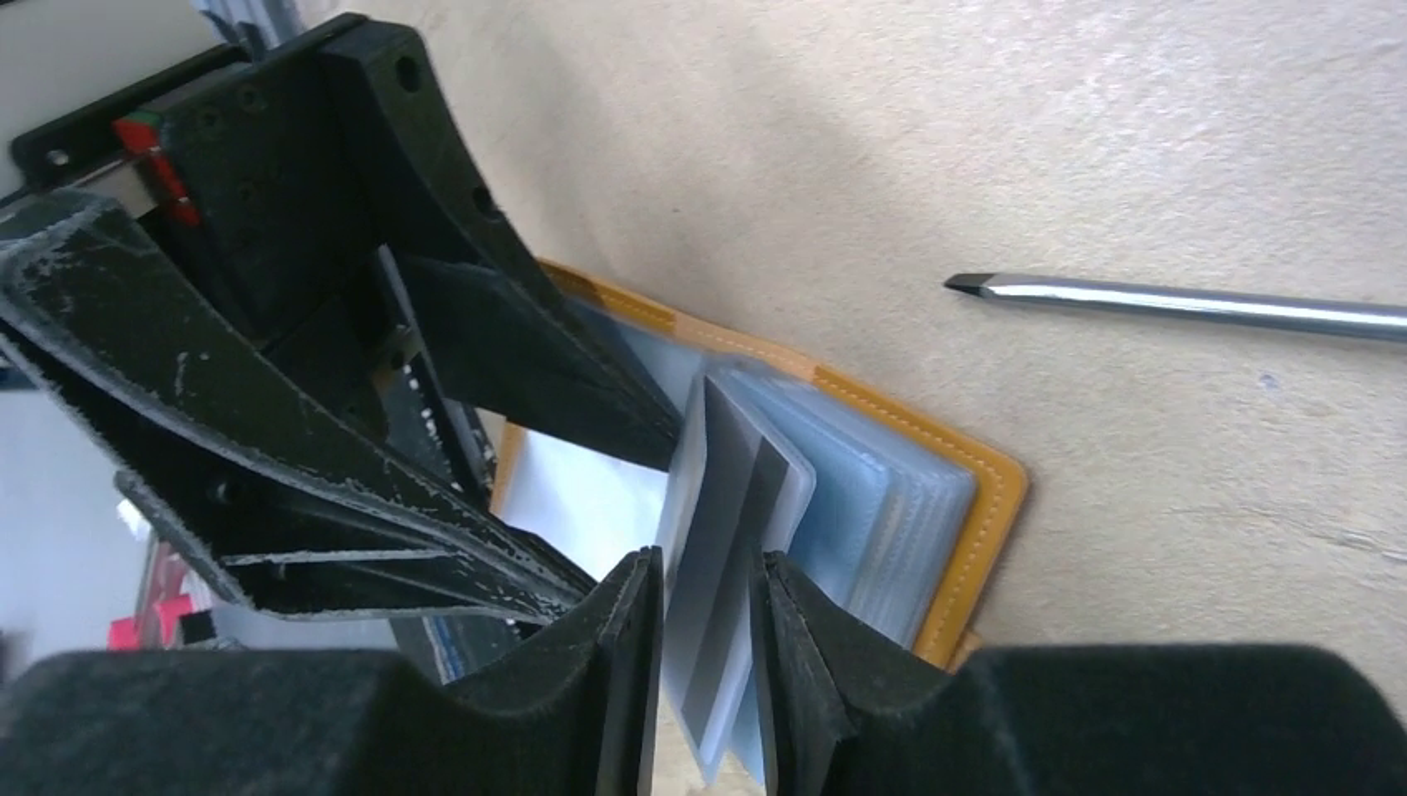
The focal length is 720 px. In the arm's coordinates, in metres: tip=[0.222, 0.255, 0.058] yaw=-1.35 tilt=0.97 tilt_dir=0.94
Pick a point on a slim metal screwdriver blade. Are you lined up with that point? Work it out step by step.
Slim metal screwdriver blade: pixel (1160, 302)
Where the gripper would land, going straight down: (762, 516)
Gap right in the image ≈ 0.069 m
Gap up in the image ≈ 0.047 m
Image right, in the arm's axes = (cos(yaw), sin(yaw)) = (cos(-1.35), sin(-1.35)) = (0.219, -0.976)
Image up, in the arm's axes = (-sin(yaw), cos(yaw)) = (0.976, 0.219)
Move = gap right × image right + gap up × image up = 0.069 × (0.219, -0.976) + 0.047 × (0.976, 0.219) = (0.061, -0.057) m
Goal = tip + move = (0.222, 0.255) + (0.061, -0.057) = (0.283, 0.198) m
Distance to move = √(0.061² + (-0.057)²) = 0.083 m
Lined up (within 0.02 m)? 0.083 ≥ 0.02, so no
